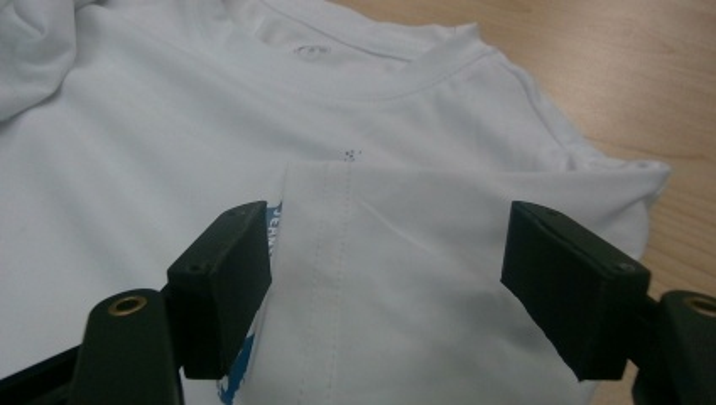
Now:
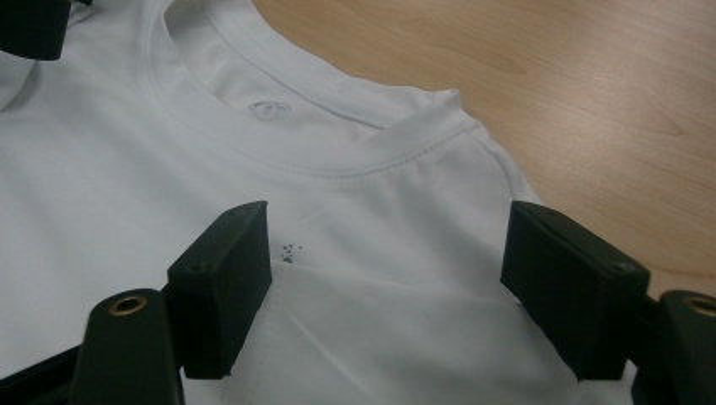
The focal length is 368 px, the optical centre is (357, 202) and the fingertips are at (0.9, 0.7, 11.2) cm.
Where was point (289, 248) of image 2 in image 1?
[351, 154]
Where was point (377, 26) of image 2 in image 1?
out of view
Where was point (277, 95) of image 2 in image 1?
[316, 40]
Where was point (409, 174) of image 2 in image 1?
[442, 91]
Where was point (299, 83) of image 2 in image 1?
[334, 30]
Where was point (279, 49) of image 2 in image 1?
[311, 3]
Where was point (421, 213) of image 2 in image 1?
[457, 121]
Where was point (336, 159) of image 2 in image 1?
[377, 86]
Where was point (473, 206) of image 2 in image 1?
[501, 112]
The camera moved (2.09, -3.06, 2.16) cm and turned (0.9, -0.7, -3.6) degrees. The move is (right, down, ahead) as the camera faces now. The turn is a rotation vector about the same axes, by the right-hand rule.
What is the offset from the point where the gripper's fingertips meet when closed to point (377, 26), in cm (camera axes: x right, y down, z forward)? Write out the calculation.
Same point in image 1: out of view, so can't triangulate
Estimated depth ~ 18.1 cm
Right of the camera = (x - centre x) * depth / focal length = (377 - 357) * 18.1 / 368 = 1.0 cm
Down from the camera = (y - centre y) * depth / focal length = (26 - 202) * 18.1 / 368 = -8.7 cm
From the fingertips = (right, down, depth) - fingertips = (1.0, -8.7, 18.1) - (0.9, 0.7, 11.2) = (0.1, -9.4, 6.9) cm
Between the fingers? no
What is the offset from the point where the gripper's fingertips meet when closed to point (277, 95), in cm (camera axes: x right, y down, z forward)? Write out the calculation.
Same point in image 1: (316, 40)
Lens distortion: small
Without the rotation = (316, 40) rotated by (-0.9, 0.7, 3.6) degrees = (331, 45)
Parallax in x = 331 - 277 = 54 px
Pixels from centre = 331 - 357 = -26 px
Depth = (focal length * move right - pixels from centre * move ahead) / parallax = (368 * 2.09 - (-26) * 2.16) / 54 = (769.12 - (-56.16)) / 54 = 825.28 / 54 = 15.3 cm
Right of the camera = (x - centre x) * depth / focal length = (277 - 357) * 15.3 / 368 = -3.3 cm
Down from the camera = (y - centre y) * depth / focal length = (95 - 202) * 15.3 / 368 = -4.4 cm
From the fingertips = (right, down, depth) - fingertips = (-3.3, -4.4, 15.3) - (0.9, 0.7, 11.2) = (-4.2, -5.1, 4.1) cm
Between the fingers? no
